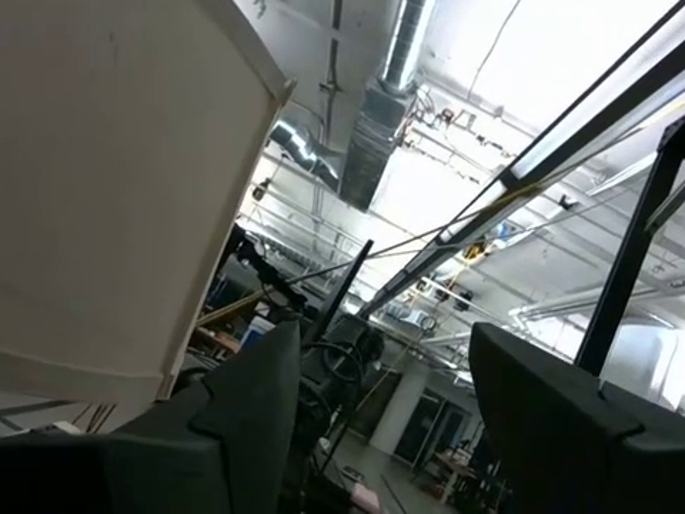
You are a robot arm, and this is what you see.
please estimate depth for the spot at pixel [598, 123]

Roughly 66.2 inches

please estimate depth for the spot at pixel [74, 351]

Roughly 8.5 inches

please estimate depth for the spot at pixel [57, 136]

Roughly 7.6 inches

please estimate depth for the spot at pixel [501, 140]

Roughly 113.3 inches

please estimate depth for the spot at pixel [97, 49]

Roughly 7.7 inches

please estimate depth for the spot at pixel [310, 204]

Roughly 193.4 inches

